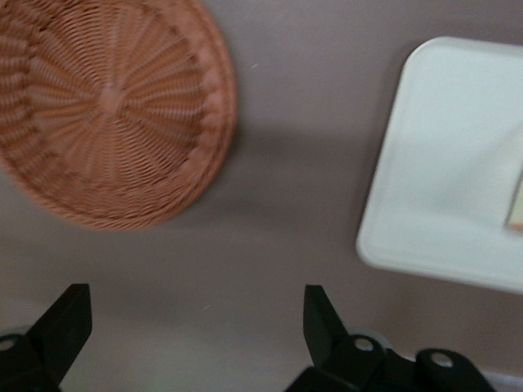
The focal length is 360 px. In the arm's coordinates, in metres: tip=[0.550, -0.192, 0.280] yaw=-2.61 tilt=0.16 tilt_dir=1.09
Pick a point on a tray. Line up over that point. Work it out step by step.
Tray: pixel (449, 158)
Spot straight below the gripper: (246, 158)
Gap right in the image ≈ 0.228 m
Gap up in the image ≈ 0.004 m
Image right, in the arm's axes = (cos(yaw), sin(yaw)) = (cos(-2.61), sin(-2.61)) = (-0.862, -0.507)
Image up, in the arm's axes = (-sin(yaw), cos(yaw)) = (0.507, -0.862)
Move = gap right * image right + gap up * image up = 0.228 * (-0.862, -0.507) + 0.004 * (0.507, -0.862) = (-0.195, -0.119) m
New position = tip + move = (0.550, -0.192) + (-0.195, -0.119) = (0.355, -0.311) m
Length of the move = sqrt((-0.195)^2 + (-0.119)^2) = 0.228 m
Lined up before the move (within 0.02 m)? 0.228 >= 0.02, so no
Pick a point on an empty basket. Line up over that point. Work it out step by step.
Empty basket: pixel (104, 84)
Spot straight below the gripper: (246, 158)
Gap right in the image ≈ -0.163 m
Gap up in the image ≈ 0.089 m
Image right, in the arm's axes = (cos(yaw), sin(yaw)) = (cos(-2.61), sin(-2.61)) = (-0.862, -0.507)
Image up, in the arm's axes = (-sin(yaw), cos(yaw)) = (0.507, -0.862)
Move = gap right * image right + gap up * image up = -0.163 * (-0.862, -0.507) + 0.089 * (0.507, -0.862) = (0.186, 0.006) m
New position = tip + move = (0.550, -0.192) + (0.186, 0.006) = (0.736, -0.186) m
Length of the move = sqrt(0.186^2 + 0.006^2) = 0.186 m
Lined up before the move (within 0.02 m)? 0.186 >= 0.02, so no
